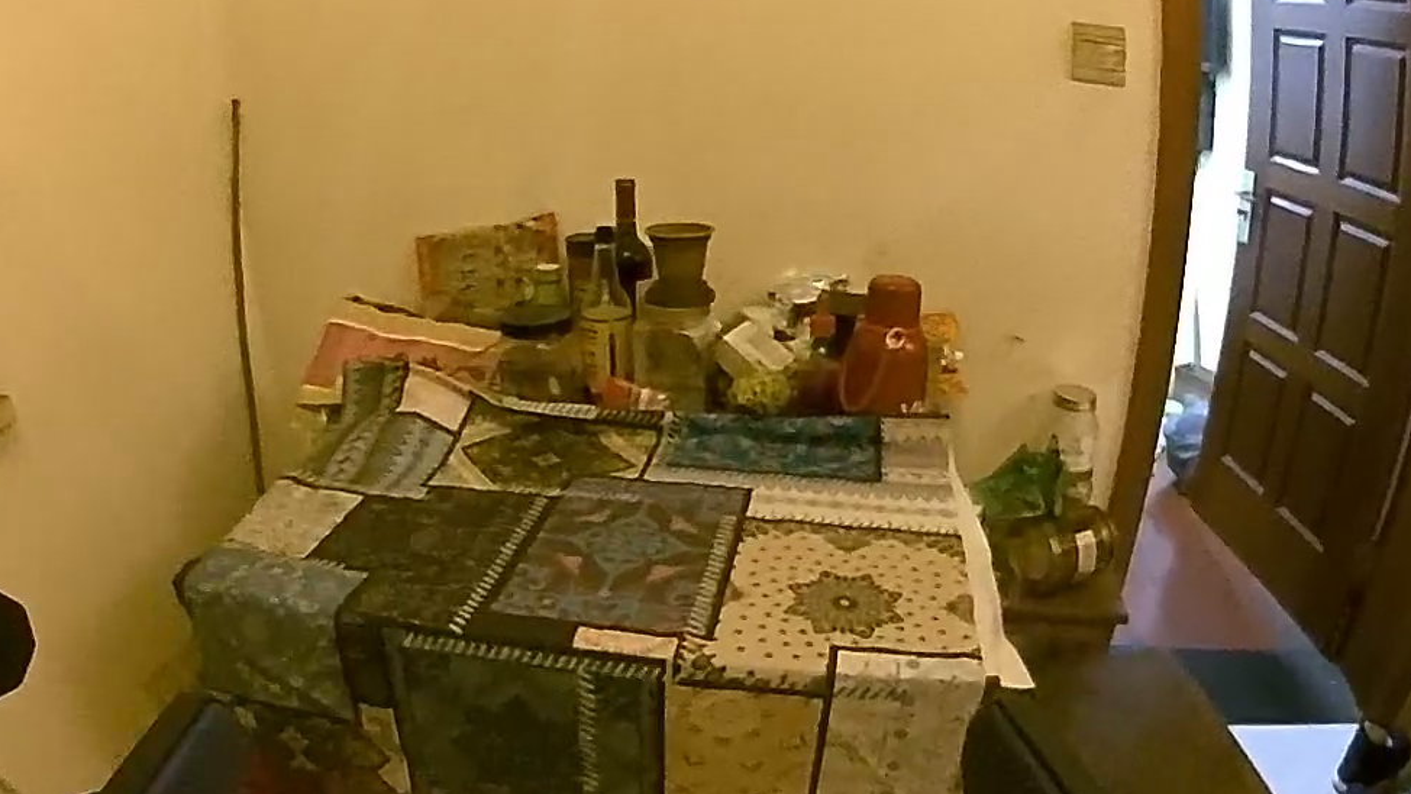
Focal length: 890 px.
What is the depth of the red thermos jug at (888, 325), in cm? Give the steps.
True size ≈ 15.8 cm
Opposite edges: (879, 416), (894, 275)
Size in the image = √((894 − 879)² + (416 − 275)²) = 142 px
Depth = focal length × true size / size in the image = 890 × 15.8 / 142 = 99.0 cm
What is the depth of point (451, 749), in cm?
77.8
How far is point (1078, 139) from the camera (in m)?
1.06
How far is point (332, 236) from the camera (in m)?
1.37
